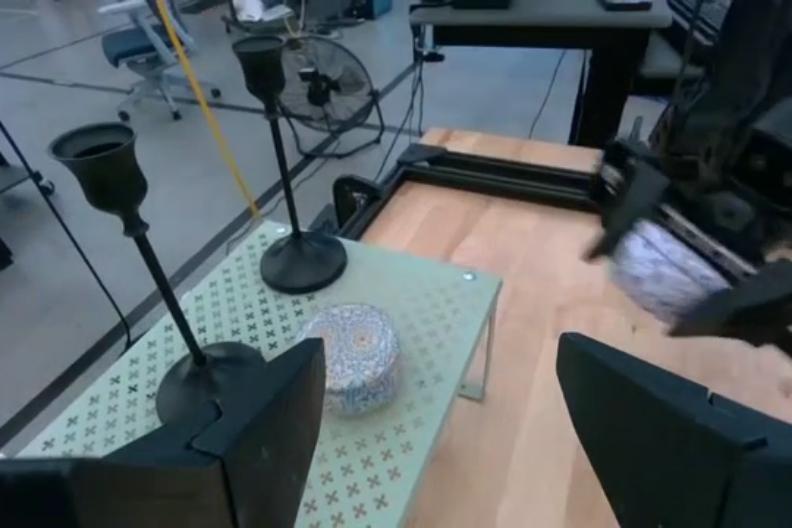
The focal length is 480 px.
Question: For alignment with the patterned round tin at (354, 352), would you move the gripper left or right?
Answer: left

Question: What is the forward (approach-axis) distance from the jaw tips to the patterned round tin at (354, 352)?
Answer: ~13.7 centimetres

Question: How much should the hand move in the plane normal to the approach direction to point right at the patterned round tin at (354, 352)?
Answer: 3.3 centimetres left, 7.9 centimetres down

